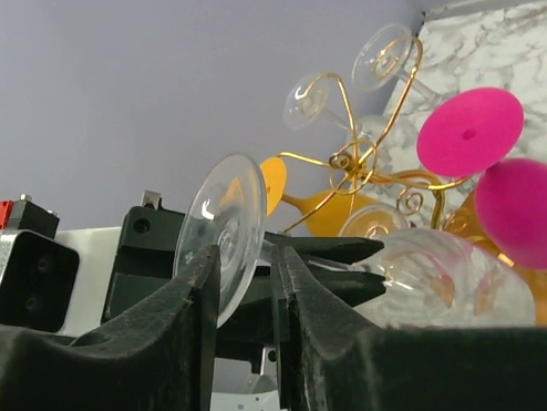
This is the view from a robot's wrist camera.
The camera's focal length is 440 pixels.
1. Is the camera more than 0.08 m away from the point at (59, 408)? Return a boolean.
false
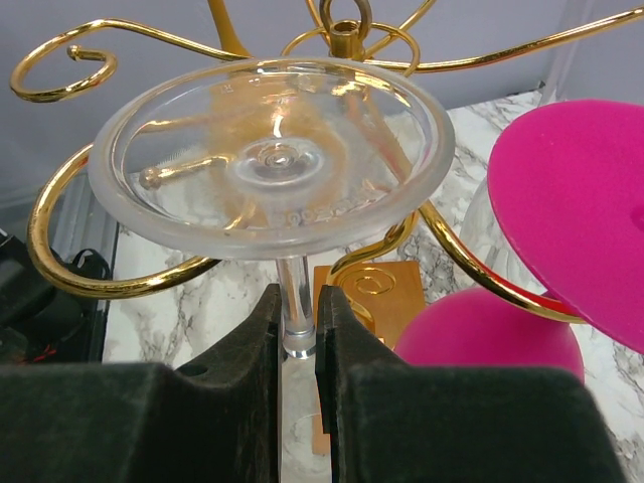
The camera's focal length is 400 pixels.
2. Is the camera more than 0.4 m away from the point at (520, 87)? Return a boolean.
true
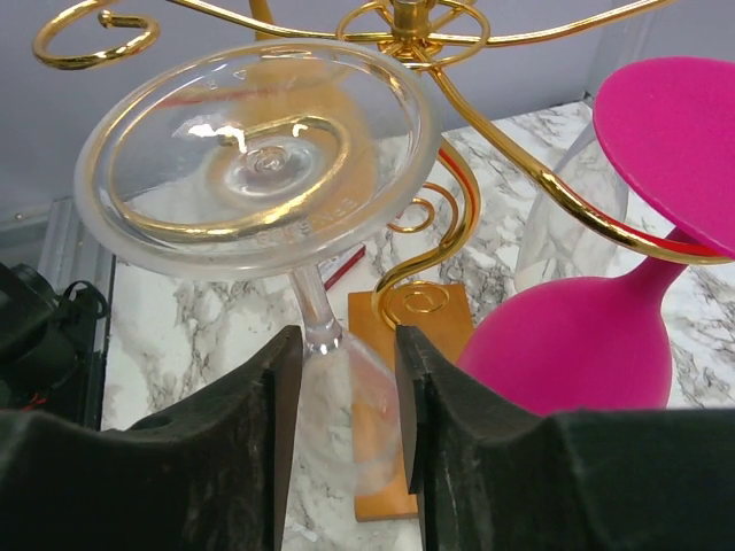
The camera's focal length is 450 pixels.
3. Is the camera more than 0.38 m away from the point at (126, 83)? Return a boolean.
true
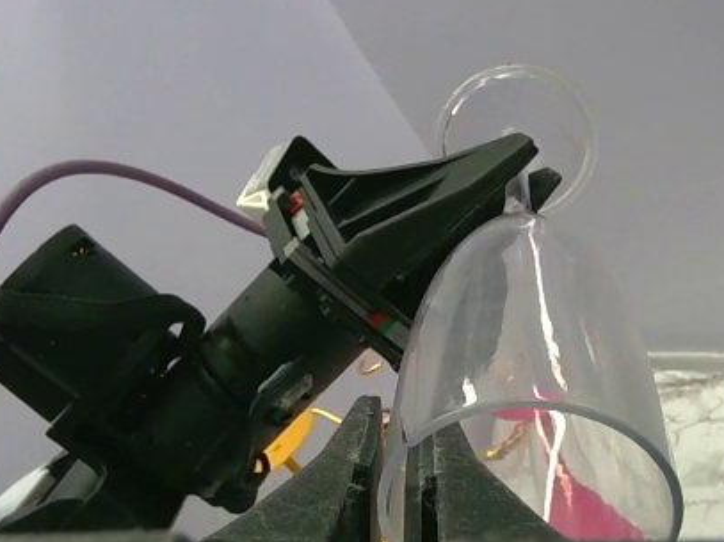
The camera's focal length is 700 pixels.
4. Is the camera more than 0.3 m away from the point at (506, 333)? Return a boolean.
false
